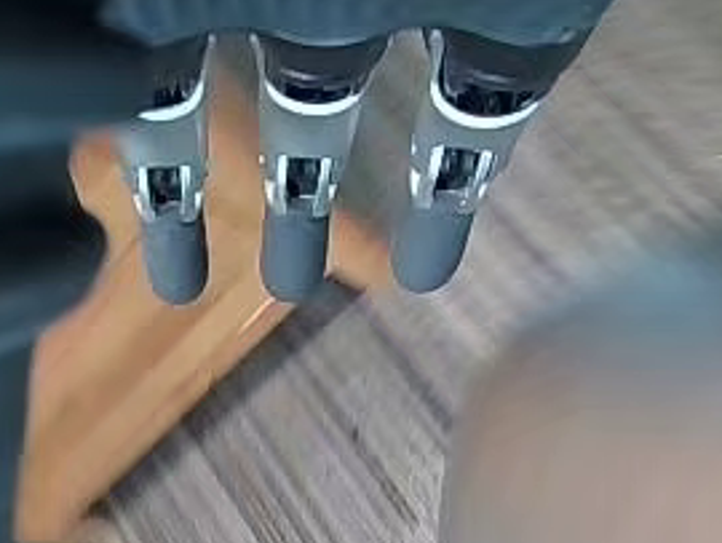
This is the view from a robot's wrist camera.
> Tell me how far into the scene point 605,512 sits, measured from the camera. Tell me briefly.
Point 605,512 sits about 8.5 cm away.
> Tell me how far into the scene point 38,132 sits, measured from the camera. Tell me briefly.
Point 38,132 sits about 6.1 cm away.
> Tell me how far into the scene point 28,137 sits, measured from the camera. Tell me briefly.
Point 28,137 sits about 6.2 cm away.
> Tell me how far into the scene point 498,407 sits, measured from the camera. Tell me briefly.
Point 498,407 sits about 10.7 cm away.
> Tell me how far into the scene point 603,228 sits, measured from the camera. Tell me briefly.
Point 603,228 sits about 63.5 cm away.
